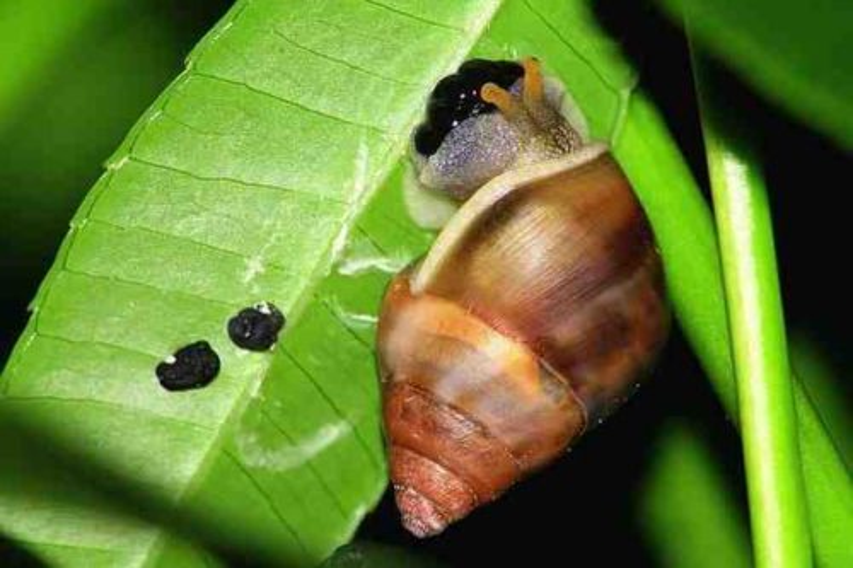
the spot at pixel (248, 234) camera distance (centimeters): 12.0
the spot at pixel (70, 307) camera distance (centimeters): 12.0
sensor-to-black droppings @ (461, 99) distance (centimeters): 12.5
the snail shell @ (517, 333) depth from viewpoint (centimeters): 12.8
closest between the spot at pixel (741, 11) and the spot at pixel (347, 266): spot at pixel (741, 11)
